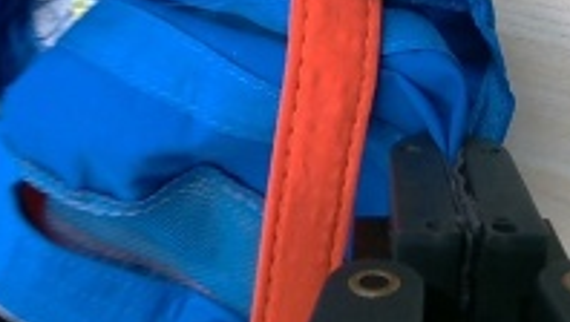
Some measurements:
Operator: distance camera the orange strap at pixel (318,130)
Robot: 4.0in
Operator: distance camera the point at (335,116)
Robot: 4.3in
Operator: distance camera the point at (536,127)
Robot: 5.6in
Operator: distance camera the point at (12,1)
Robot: 9.0in
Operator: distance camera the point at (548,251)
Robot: 3.1in
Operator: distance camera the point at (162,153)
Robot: 5.9in
